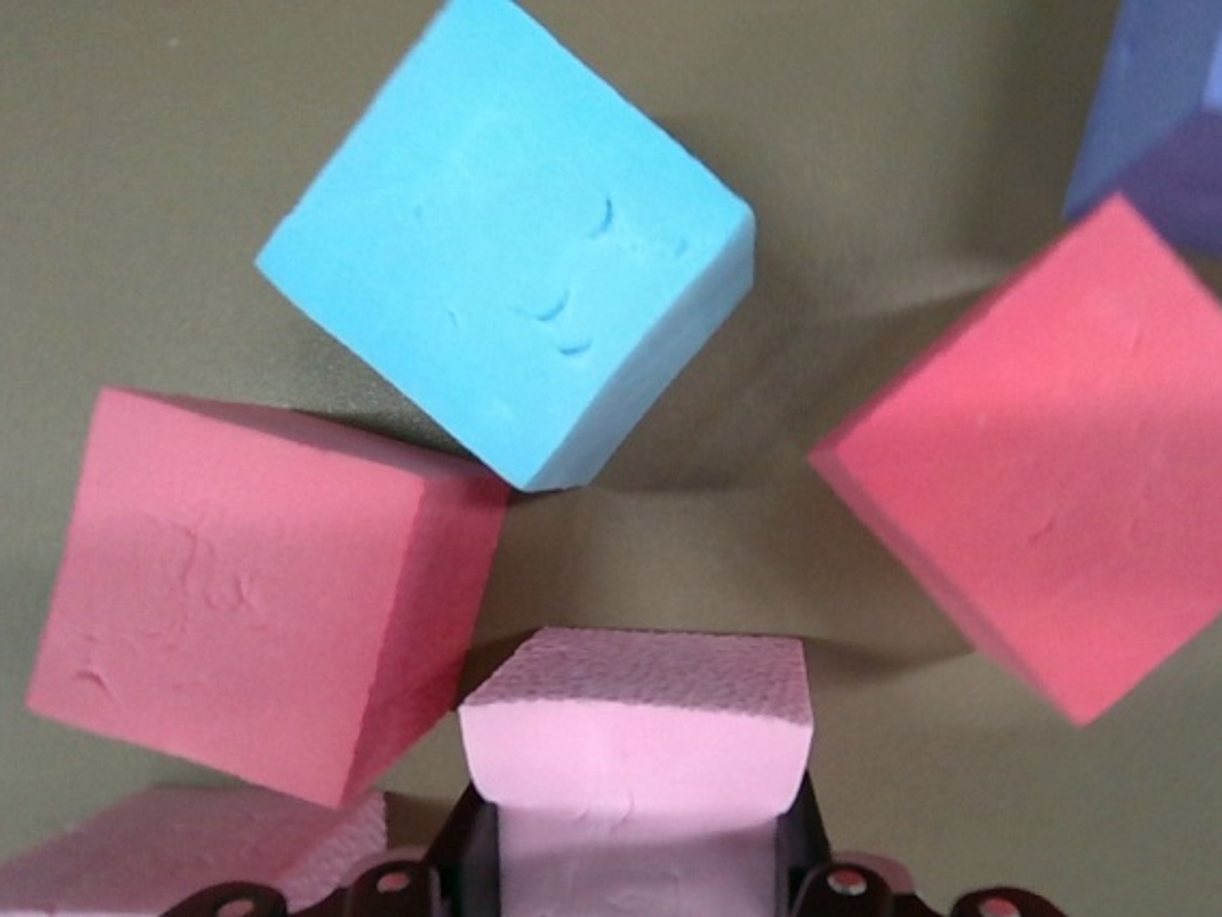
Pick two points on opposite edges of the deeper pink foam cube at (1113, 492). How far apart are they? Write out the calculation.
Physical size ≈ 6.1 cm
Edge pixels: (966, 320), (1218, 614)
Apparent size = √((1218 - 966)² + (614 - 320)²) = 387 px
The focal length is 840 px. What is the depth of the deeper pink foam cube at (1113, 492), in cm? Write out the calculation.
Depth = focal length · physical size / apparent size = 840 · 6.1 / 387 = 13.2 cm
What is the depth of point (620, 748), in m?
0.14
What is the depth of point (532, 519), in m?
0.20
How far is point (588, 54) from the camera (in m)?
0.19
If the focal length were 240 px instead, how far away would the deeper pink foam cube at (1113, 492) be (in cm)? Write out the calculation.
Depth = focal length · physical size / apparent size = 240 · 6.1 / 387 = 3.8 cm
